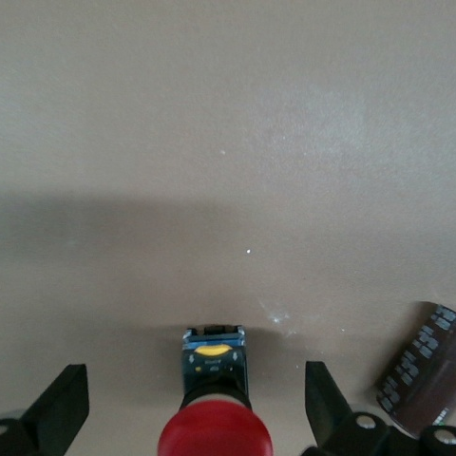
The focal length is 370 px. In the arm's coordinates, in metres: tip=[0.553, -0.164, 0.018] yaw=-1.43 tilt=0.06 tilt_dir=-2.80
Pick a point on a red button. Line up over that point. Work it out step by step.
Red button: at (216, 432)
Where the gripper would land: (198, 371)
Error right in the image: about 0.008 m
Error up in the image: about 0.008 m (as if seen from straight overhead; perspective puts the point's pixel below the landing spot)
Image right, in the arm's axes = (cos(yaw), sin(yaw)) = (cos(-1.43), sin(-1.43)) = (0.140, -0.990)
Image up, in the arm's axes = (-sin(yaw), cos(yaw)) = (0.990, 0.140)
Move = error right * image right + error up * image up = 0.008 * (0.140, -0.990) + 0.008 * (0.990, 0.140) = (0.009, -0.007) m
New position = tip + move = (0.553, -0.164) + (0.009, -0.007) = (0.562, -0.171) m
Length of the move = sqrt(0.009^2 + (-0.007)^2) = 0.011 m
Lined up before moving (within 0.02 m)? 0.011 < 0.02, so yes
